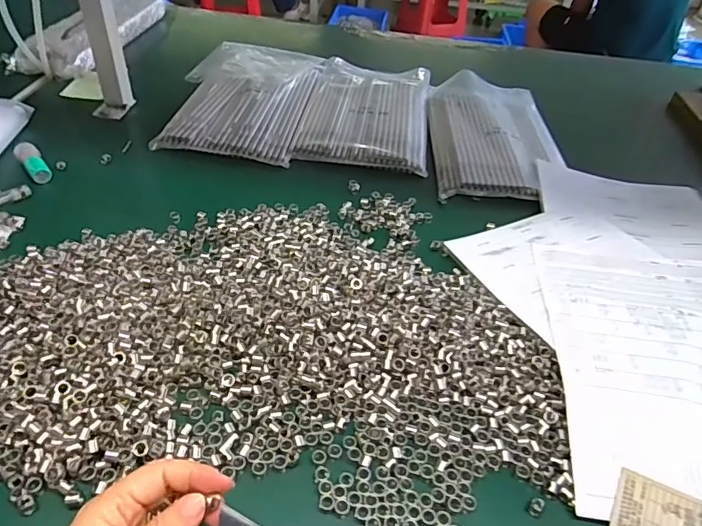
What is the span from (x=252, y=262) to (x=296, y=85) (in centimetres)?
41.4

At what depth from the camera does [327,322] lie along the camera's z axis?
44.8 cm

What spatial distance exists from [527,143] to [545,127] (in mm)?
84

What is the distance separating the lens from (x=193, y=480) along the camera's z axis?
0.955 ft

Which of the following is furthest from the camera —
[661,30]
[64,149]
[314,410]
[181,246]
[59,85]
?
[661,30]

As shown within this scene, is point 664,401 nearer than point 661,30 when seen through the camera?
Yes

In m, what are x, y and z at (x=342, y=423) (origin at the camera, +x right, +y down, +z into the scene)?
(-0.007, 0.124, 0.394)

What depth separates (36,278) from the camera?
1.537ft

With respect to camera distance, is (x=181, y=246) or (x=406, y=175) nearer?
(x=181, y=246)

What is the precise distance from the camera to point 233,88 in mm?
789

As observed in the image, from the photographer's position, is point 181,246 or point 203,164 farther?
point 203,164

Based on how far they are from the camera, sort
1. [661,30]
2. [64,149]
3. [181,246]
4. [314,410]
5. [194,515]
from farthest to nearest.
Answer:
[661,30] > [64,149] > [181,246] > [314,410] > [194,515]

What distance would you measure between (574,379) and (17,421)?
0.427 m

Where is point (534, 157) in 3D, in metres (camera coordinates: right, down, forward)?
(0.257, -0.148, 0.717)

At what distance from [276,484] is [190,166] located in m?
0.452

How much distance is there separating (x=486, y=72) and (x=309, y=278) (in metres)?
0.772

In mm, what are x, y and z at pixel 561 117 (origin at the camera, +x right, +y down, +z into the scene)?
(402, -279, 981)

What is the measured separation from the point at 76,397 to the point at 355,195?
377mm

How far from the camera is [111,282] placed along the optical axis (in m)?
0.468

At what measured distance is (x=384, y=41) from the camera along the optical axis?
3.564ft

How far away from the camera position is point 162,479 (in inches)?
11.38

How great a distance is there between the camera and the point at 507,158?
70.4cm

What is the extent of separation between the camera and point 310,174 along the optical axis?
66.9 centimetres
